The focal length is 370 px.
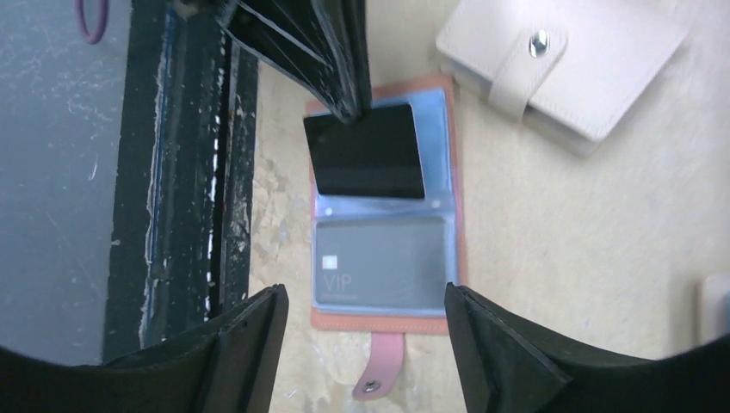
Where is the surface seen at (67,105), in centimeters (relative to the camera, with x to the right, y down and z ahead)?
(-30.5, -10.6, 37.0)

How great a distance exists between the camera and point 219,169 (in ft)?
0.986

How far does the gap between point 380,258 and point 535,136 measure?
11.7cm

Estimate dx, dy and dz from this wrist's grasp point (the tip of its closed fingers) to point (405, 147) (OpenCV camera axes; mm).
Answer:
(21, -70, 55)

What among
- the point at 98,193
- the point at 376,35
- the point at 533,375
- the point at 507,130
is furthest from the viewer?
the point at 98,193

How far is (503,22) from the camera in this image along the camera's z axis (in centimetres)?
19.9

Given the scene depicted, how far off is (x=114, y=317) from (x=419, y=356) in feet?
0.888

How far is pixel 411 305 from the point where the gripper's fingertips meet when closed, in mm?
85

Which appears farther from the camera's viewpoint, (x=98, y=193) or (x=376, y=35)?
(x=98, y=193)

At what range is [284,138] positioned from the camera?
0.281 m

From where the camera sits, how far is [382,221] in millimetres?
236

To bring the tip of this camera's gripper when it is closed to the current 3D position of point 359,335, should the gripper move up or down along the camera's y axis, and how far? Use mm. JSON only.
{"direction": "down", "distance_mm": 47}

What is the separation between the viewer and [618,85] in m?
0.177

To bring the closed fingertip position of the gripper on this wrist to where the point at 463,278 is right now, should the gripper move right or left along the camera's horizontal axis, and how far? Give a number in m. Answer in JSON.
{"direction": "right", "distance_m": 0.058}

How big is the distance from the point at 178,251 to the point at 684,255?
339 millimetres

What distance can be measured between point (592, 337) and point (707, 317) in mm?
49

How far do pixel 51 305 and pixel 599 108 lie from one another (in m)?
0.475

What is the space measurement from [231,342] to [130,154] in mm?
313

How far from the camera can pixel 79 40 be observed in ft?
1.219

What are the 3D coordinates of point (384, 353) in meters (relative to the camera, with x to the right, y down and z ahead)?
(0.008, 0.090, 0.236)

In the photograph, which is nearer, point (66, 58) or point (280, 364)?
point (280, 364)

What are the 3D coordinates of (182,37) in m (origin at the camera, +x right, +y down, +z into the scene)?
(-0.166, -0.151, 0.323)

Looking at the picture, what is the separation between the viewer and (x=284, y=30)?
0.572 feet

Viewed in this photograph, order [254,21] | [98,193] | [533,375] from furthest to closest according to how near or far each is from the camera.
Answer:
[98,193] > [254,21] > [533,375]

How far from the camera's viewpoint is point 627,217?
196mm

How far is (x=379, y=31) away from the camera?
25.9 centimetres

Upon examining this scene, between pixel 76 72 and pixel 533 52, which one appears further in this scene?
pixel 76 72
